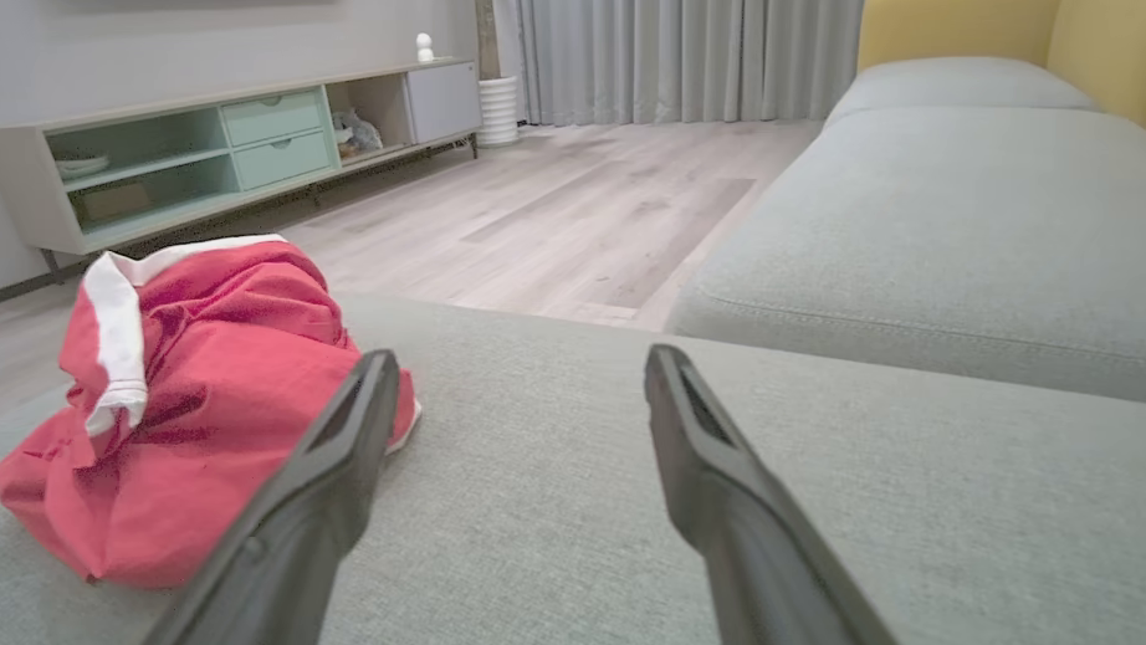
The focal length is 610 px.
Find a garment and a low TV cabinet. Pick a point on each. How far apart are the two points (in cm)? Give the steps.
Garment: at (203, 394), depth: about 28.1 cm
Low TV cabinet: at (239, 146), depth: about 203.3 cm
Gap across the image: about 98.2 cm
Depth gap = 203.3 - 28.1 = 175.2 cm
Total distance = sqrt(gap across the image^2 + depth gap^2) = sqrt(98.2^2 + 175.2^2) = 200.8 cm
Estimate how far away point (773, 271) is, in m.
0.585
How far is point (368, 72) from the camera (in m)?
2.451
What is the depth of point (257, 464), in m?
0.272
